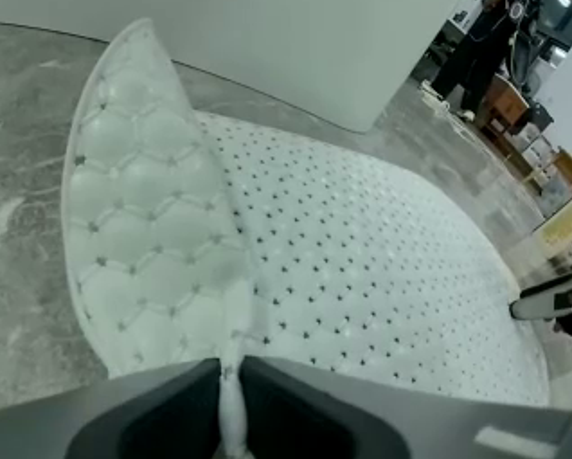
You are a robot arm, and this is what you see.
(1) Identify the one closer to the camera: the point at <223, 233> or the point at <53, 364>.
Solution: The point at <53, 364>
(2) Please report the distance between the lens and the point at <319, 179>.
Solution: 250 millimeters
(3) What's the camera depth reading for the point at <290, 53>?
Solution: 301 millimeters
(4) Find the depth of the point at <468, 281>.
Solution: 286 millimeters
(5) How far does the camera sit from the point at <403, 242>?
Solution: 252 millimeters
(6) Kindly provide the distance between the point at <403, 242> and the point at <290, 53>.
Solution: 251 millimeters
(7) In this image, is the point at <366, 179> over 100 millimeters away from the camera?
Solution: Yep
